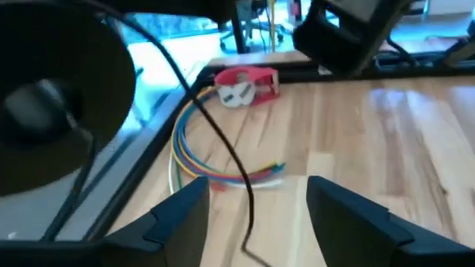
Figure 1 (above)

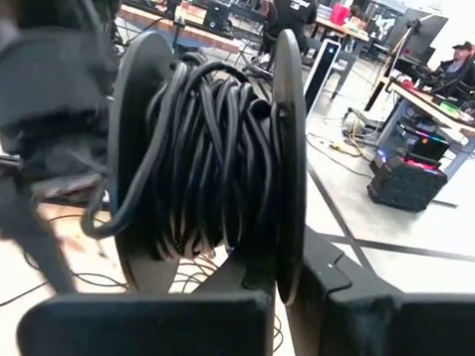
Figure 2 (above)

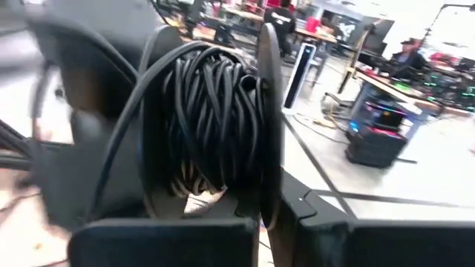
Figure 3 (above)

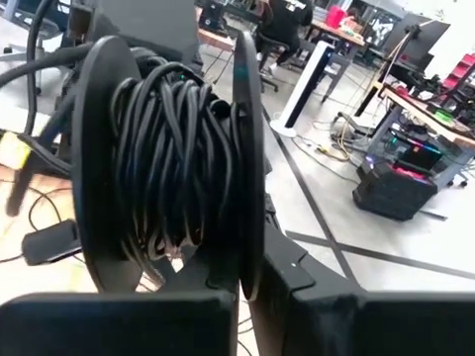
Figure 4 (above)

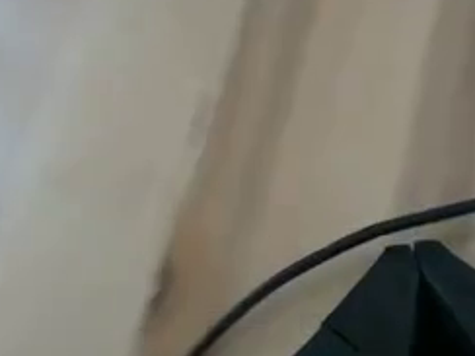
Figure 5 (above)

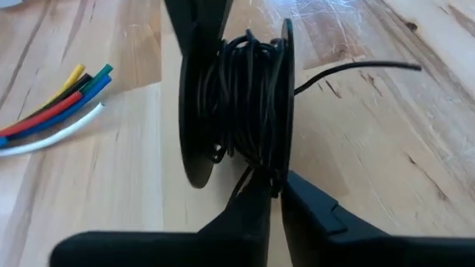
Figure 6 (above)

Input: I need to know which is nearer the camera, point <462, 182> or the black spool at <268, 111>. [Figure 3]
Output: the black spool at <268, 111>
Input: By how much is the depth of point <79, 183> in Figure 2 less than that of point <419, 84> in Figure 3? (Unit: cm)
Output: 265.0cm
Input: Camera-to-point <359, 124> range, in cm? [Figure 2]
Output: 371.1cm
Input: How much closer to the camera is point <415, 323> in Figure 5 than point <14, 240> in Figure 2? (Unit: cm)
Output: 9.4cm
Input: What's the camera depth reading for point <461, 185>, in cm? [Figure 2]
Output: 345.2cm
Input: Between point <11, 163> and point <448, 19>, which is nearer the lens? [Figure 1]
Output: point <11, 163>
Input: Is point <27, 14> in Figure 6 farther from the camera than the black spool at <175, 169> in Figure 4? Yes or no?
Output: yes
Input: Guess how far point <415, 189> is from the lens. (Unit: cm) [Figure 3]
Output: 233.0cm
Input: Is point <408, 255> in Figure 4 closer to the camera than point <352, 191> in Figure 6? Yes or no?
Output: no
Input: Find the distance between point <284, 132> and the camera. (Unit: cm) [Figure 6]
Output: 8.8cm
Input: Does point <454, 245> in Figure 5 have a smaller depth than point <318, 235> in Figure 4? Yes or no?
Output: yes
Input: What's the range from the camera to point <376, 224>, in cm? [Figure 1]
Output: 6.6cm
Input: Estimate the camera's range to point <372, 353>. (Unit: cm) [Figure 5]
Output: 6.5cm
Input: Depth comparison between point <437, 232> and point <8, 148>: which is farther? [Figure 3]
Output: point <8, 148>
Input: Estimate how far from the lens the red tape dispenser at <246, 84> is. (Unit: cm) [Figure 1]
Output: 57.1cm
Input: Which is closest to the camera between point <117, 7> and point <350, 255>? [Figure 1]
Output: point <350, 255>
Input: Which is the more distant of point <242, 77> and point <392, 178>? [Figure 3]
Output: point <392, 178>
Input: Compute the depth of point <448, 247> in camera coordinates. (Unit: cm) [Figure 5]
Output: 10.5cm
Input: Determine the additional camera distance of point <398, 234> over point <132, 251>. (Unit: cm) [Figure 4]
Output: 244.4cm
